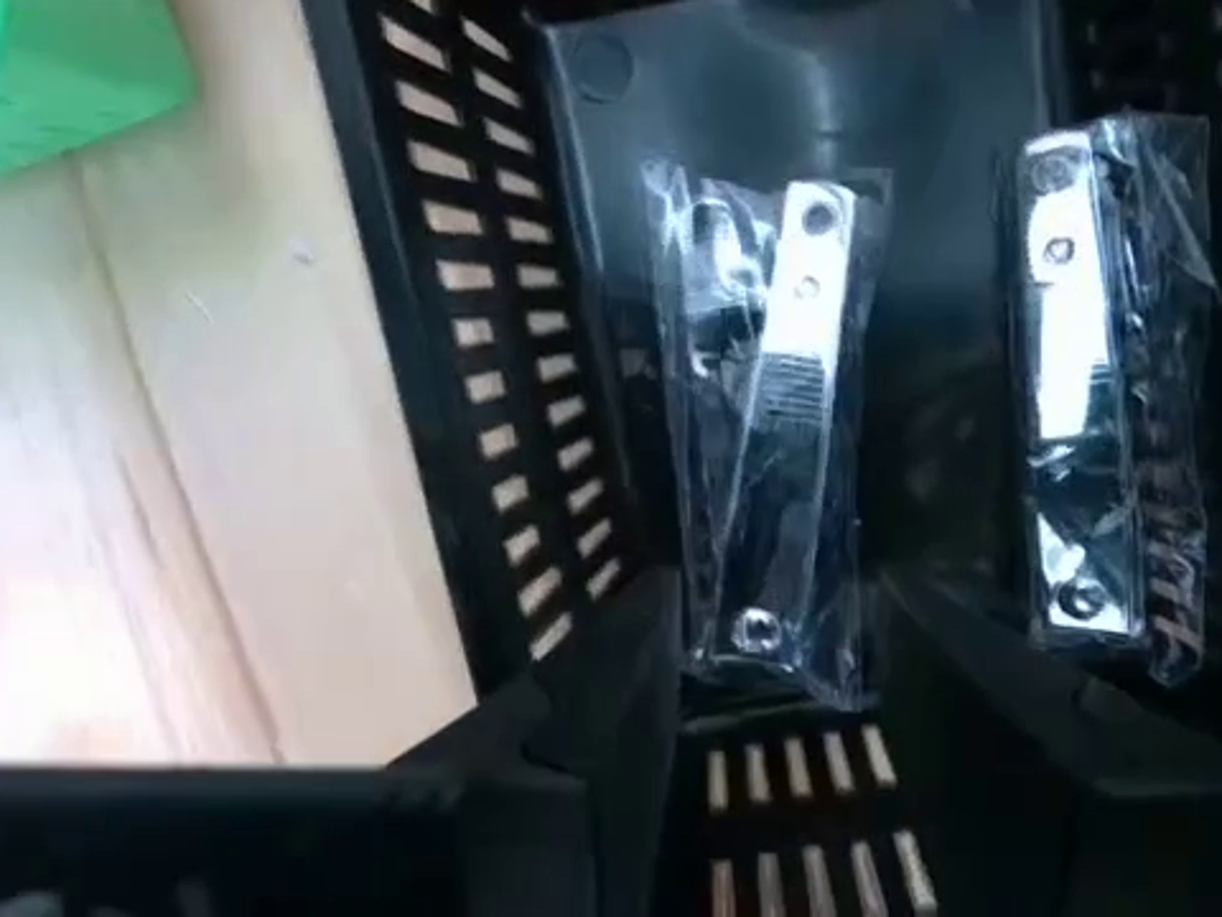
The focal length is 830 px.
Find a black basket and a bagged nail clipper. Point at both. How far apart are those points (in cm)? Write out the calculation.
Black basket: at (747, 806), depth ≈ 13.3 cm
Bagged nail clipper: at (765, 266), depth ≈ 13.4 cm
Difference in the image plane ≈ 8.7 cm
Depth difference = 13.4 - 13.3 = 0.1 cm
Distance = √(difference in the image plane² + depth difference²) = √(8.7² + 0.1²) = 8.7 cm
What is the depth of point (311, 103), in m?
0.137
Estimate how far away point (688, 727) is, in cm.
15.1
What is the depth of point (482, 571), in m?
0.095
